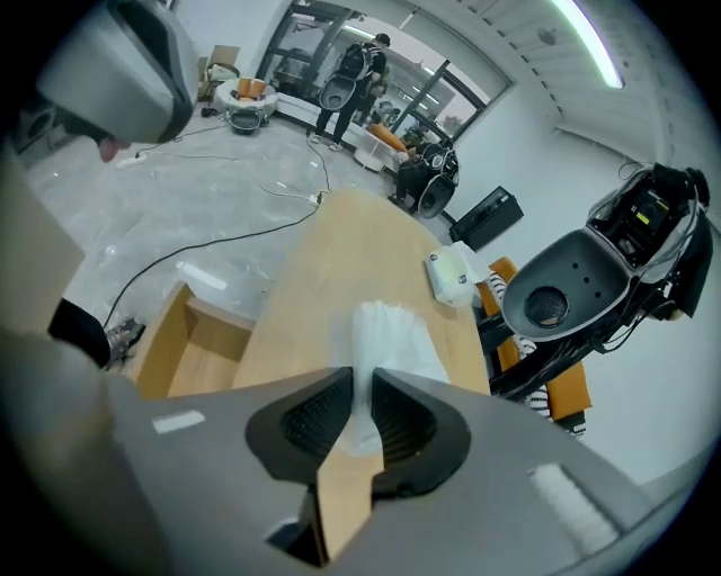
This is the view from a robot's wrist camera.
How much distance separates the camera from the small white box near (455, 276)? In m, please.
~0.362 m
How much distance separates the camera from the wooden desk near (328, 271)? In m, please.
~0.260 m
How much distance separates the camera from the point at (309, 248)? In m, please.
~0.264 m
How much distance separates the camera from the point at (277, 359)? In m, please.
~0.163 m
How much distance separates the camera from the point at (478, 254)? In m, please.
~2.262 m
